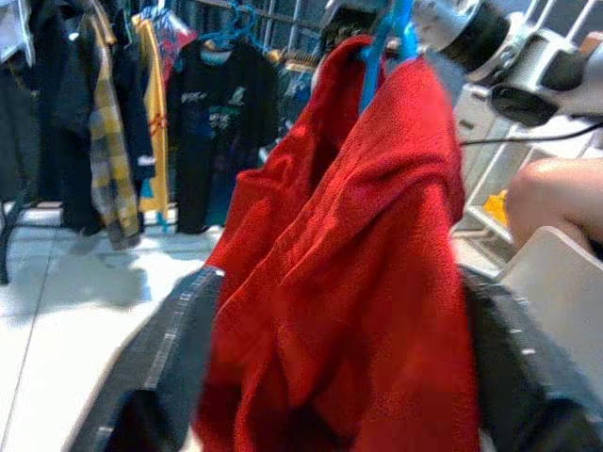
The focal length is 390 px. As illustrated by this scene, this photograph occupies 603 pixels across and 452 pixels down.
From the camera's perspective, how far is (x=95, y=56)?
0.937 m

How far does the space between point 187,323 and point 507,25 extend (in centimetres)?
38.4

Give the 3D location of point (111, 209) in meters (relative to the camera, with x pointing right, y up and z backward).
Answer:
(-0.546, 0.045, -1.081)

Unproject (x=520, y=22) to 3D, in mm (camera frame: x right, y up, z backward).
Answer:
(196, 183, -339)

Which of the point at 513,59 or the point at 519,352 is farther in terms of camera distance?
the point at 513,59

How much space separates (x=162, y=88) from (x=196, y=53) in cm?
13.8

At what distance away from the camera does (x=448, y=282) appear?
8.9cm

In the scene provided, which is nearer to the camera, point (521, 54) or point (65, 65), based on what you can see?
point (521, 54)

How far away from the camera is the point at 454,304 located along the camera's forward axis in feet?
0.286

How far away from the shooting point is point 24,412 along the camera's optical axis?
0.877 m

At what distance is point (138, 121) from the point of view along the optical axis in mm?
1016

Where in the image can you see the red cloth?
(349,263)

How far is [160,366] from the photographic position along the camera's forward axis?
0.225ft

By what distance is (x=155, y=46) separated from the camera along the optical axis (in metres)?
1.002

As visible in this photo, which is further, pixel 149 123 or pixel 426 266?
pixel 149 123

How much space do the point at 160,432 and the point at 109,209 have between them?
3.719 ft

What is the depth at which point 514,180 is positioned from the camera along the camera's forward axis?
0.738 meters

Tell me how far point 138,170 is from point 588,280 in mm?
1058
